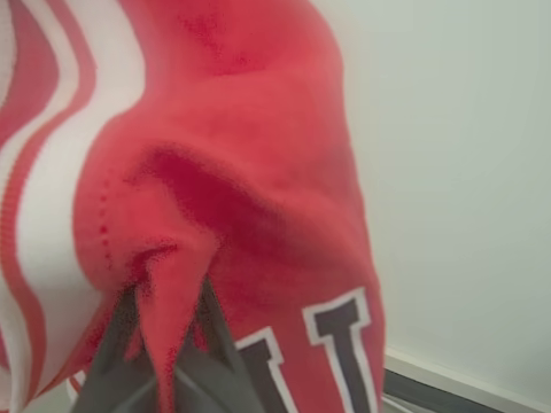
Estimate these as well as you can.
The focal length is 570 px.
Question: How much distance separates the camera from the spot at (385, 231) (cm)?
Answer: 68.0

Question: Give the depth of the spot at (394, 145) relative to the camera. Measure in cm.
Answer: 64.2

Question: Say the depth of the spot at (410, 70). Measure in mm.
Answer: 601

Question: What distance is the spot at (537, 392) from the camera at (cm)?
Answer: 72.3

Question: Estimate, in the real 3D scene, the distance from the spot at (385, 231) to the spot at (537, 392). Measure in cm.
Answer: 26.7

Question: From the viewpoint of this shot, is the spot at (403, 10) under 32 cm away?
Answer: No.

